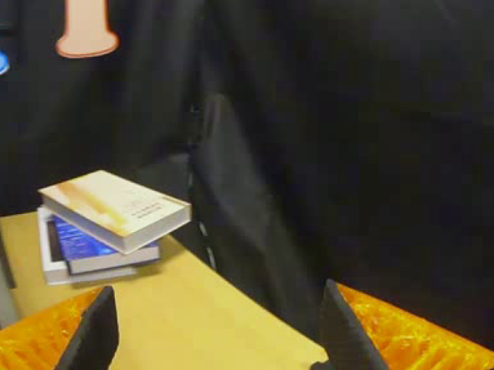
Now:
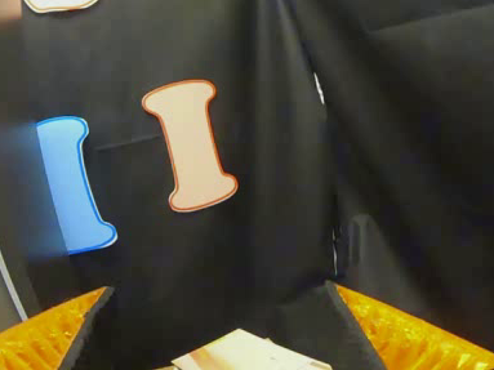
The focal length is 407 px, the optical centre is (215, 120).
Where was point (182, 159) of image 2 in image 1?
[76, 12]
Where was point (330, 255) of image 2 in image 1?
[187, 126]
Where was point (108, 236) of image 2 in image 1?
[1, 66]
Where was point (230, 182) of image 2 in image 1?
[112, 39]
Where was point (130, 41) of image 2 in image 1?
out of view
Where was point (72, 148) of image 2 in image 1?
out of view
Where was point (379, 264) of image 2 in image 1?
[226, 132]
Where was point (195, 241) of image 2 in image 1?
[74, 86]
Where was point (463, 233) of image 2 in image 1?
[300, 105]
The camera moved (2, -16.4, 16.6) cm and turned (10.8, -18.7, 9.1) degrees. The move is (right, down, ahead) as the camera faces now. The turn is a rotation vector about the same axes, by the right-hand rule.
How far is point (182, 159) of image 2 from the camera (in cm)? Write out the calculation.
In image 1: (76, 12)
Lens distortion: too large to triangulate
Depth by eye ≈ 82.8 cm
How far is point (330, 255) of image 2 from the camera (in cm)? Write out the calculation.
In image 1: (187, 126)
Lens distortion: too large to triangulate
Depth by eye ≈ 91.8 cm
